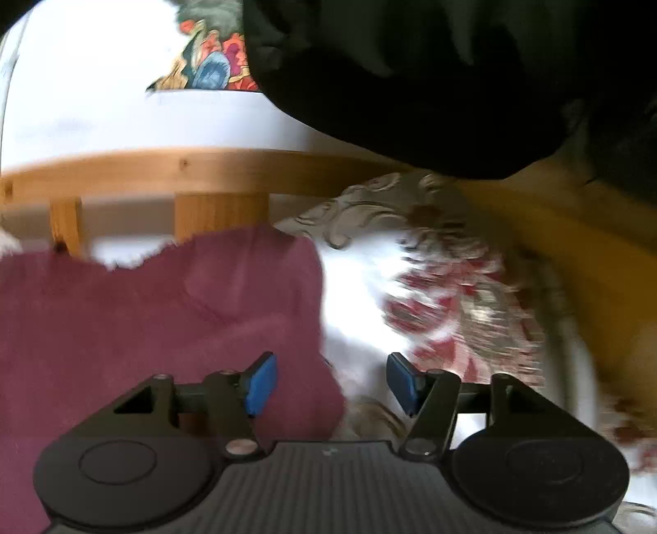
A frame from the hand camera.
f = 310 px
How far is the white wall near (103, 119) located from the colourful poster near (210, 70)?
0.172 meters

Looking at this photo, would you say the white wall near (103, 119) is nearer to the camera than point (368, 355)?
no

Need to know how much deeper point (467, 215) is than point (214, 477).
0.227 meters

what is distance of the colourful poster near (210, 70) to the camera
0.324 meters

